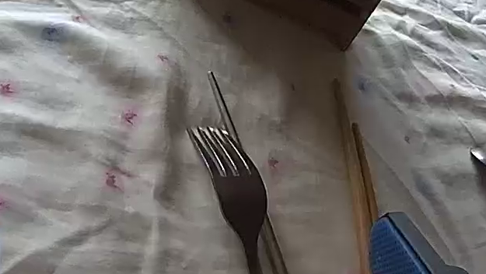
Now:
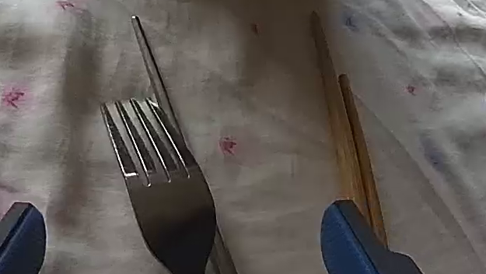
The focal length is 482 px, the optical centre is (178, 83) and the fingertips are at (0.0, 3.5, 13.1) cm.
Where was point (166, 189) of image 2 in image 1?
[238, 184]
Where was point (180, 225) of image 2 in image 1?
[246, 208]
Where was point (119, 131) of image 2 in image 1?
[204, 145]
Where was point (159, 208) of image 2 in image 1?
[234, 195]
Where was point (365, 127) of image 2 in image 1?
[370, 161]
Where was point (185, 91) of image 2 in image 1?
[244, 124]
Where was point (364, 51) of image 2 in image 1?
[372, 109]
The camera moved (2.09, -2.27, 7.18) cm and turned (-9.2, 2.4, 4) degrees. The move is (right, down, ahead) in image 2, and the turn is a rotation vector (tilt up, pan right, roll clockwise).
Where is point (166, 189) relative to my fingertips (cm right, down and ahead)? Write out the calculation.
Same point in image 1: (238, 184)
Lens distortion: small
Without the rotation = (238, 184) rotated by (9.2, -2.4, -4) degrees = (221, 101)
Disparity in y = 101 − 189 = -88 px
Pixels from centre = 101 − 83 = 18 px
Depth = (focal length × move down − pixels from centre × move ahead) / disparity = (482 × (-2.27) − 18 × 7.18) / (-88) = (-1094.14 − 129.24) / (-88) = -1223.38 / (-88) = 13.9 cm
Right of the camera = (x − centre x) × depth / focal length = (166 − 178) × 13.9 / 482 = -0.3 cm
Down from the camera = (y − centre y) × depth / focal length = (189 − 83) × 13.9 / 482 = 3.1 cm
Offset = (right, down, depth) − fingertips = (-0.3, 3.1, 13.9) − (0.0, 3.5, 13.1) = (-0.3, -0.4, 0.8) cm
Between the fingers? maybe
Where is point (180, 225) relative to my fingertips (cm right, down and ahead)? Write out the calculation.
Same point in image 1: (246, 208)
Lens distortion: small
Without the rotation = (246, 208) rotated by (9.2, -2.4, -4) degrees = (230, 124)
Disparity in y = 124 − 225 = -101 px
Pixels from centre = 124 − 83 = 41 px
Depth = (focal length × move down − pixels from centre × move ahead) / disparity = (482 × (-2.27) − 41 × 7.18) / (-101) = (-1094.14 − 294.38) / (-101) = -1388.52 / (-101) = 13.7 cm
Right of the camera ≈ 0.0 cm
Down from the camera ≈ 4.2 cm
Offset = (right, down, depth) − fingertips = (0.0, 4.2, 13.7) − (0.0, 3.5, 13.1) = (0.0, 0.7, 0.6) cm
Between the fingers? yes
